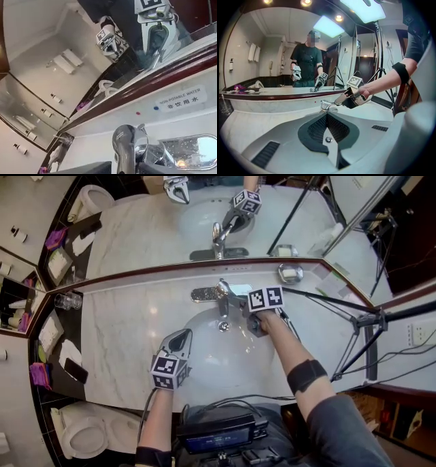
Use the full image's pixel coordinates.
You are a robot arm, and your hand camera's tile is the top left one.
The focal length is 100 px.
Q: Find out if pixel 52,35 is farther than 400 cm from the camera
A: No.
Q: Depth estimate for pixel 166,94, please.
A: About 16.6 cm.
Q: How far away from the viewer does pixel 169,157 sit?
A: About 13.1 cm.
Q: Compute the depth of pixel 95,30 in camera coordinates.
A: About 163.0 cm.
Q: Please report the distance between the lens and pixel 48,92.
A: About 133.6 cm.
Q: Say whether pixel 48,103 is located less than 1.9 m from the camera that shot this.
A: Yes.
